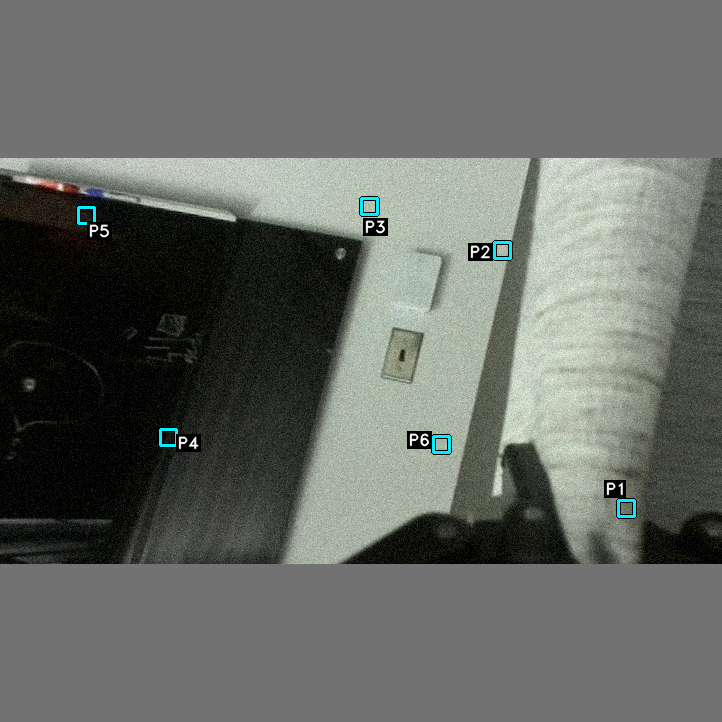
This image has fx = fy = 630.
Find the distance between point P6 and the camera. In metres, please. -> 1.29
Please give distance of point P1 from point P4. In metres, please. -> 1.47
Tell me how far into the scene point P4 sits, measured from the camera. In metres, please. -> 1.49
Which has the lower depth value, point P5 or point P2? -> point P2
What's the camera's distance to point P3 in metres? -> 1.49
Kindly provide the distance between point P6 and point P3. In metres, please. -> 0.59
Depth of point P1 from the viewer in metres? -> 0.11
